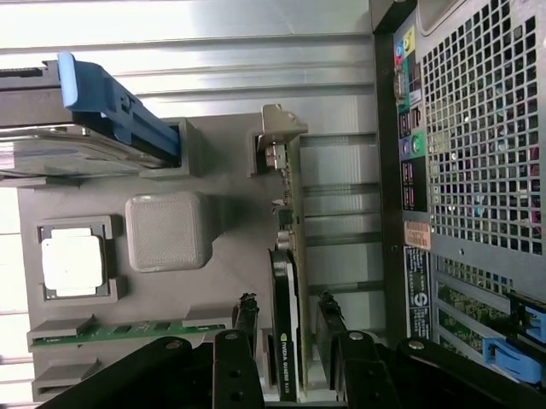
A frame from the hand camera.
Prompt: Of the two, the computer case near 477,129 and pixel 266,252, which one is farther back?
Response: Pixel 266,252 sits farther back.

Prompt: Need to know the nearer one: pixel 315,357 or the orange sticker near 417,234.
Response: The orange sticker near 417,234 is closest.

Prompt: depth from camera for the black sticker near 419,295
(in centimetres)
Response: The depth is 25.6 centimeters.

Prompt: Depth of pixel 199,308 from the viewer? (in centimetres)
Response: It's about 26.1 centimeters away.

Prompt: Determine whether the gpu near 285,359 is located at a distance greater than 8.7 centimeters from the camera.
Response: yes

